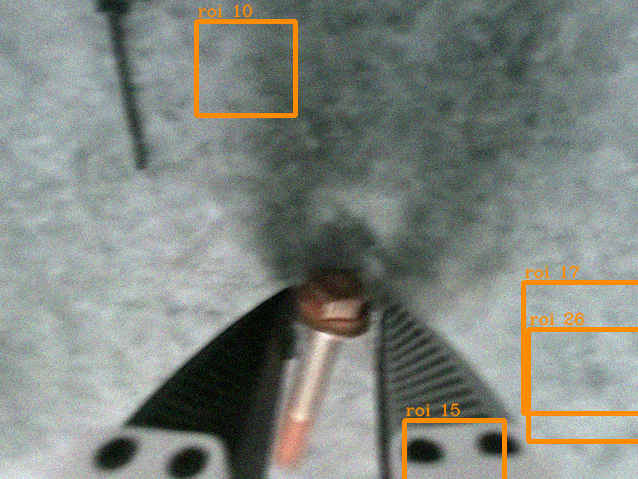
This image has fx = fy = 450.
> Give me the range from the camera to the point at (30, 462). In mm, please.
Looks like 148 mm.
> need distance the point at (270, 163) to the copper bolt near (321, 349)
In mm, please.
Close to 49 mm.
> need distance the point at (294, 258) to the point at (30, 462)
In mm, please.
Around 115 mm.
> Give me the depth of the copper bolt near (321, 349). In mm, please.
Maybe 116 mm.
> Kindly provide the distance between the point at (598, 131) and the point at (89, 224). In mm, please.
About 124 mm apart.
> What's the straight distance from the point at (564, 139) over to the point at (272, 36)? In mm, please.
~71 mm
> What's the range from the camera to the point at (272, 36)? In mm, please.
It's 98 mm away.
